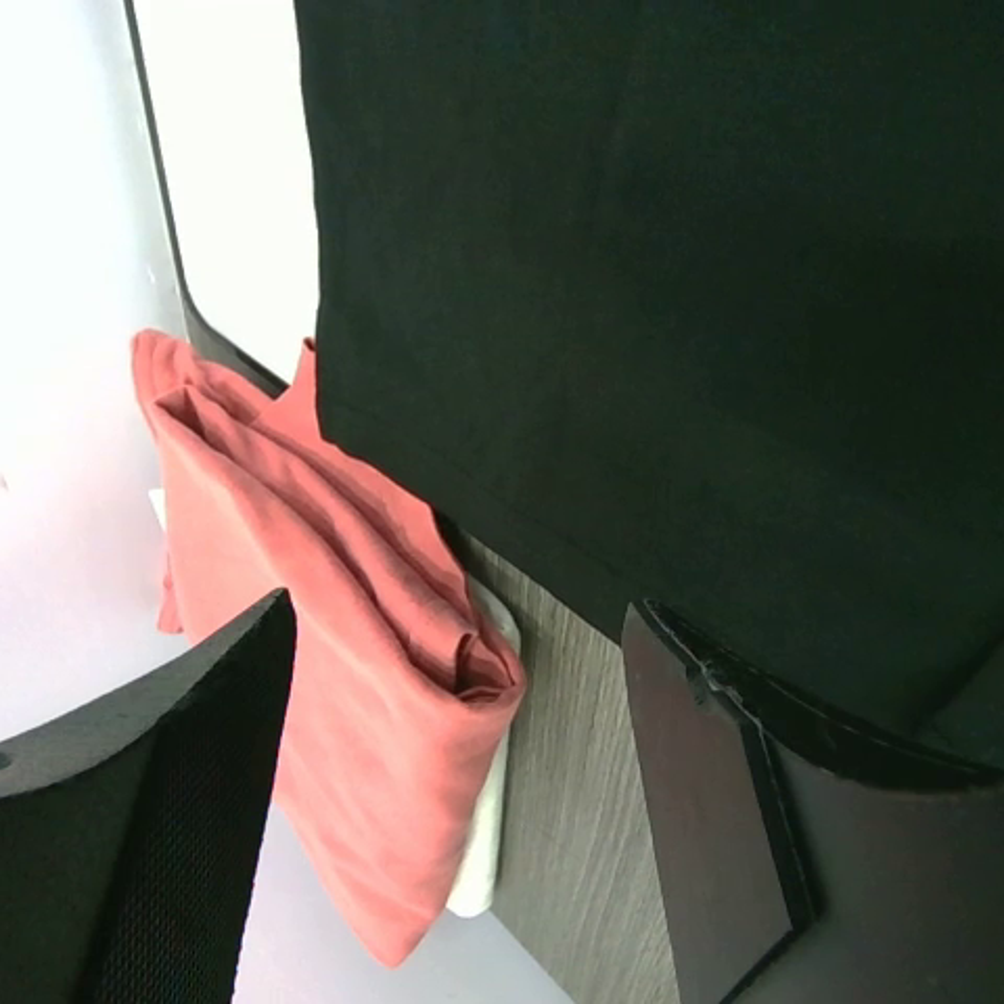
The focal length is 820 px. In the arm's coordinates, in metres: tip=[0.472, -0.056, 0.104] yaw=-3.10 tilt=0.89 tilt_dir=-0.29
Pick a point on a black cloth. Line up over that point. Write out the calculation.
Black cloth: at (743, 312)
Spot straight below the gripper: (732, 454)
Offset right in the image ~ -0.005 m
Offset up in the image ~ 0.033 m
Image right, in the arm's axes = (cos(yaw), sin(yaw)) = (cos(-3.10), sin(-3.10)) = (-0.999, -0.042)
Image up, in the arm's axes = (-sin(yaw), cos(yaw)) = (0.042, -0.999)
Move = offset right * image right + offset up * image up = -0.005 * (-0.999, -0.042) + 0.033 * (0.042, -0.999) = (0.006, -0.033) m
Goal = tip + move = (0.472, -0.056) + (0.006, -0.033) = (0.478, -0.089) m
Distance to move = sqrt(0.006**2 + (-0.033)**2) = 0.034 m
Lined up already (within 0.02 m)? 0.034 >= 0.02, so no
